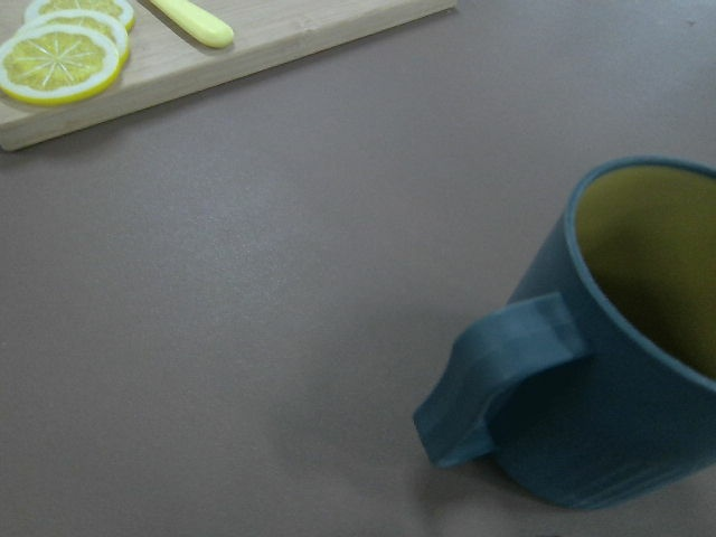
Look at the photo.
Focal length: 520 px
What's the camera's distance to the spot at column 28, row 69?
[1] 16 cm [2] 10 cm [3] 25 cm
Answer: [3] 25 cm
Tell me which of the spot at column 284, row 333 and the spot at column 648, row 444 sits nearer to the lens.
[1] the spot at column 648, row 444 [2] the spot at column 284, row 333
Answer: [1] the spot at column 648, row 444
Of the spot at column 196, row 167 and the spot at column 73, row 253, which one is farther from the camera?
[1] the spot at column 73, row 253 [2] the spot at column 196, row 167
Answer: [2] the spot at column 196, row 167
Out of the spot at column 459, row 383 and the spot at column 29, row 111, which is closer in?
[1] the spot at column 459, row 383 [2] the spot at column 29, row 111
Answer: [1] the spot at column 459, row 383
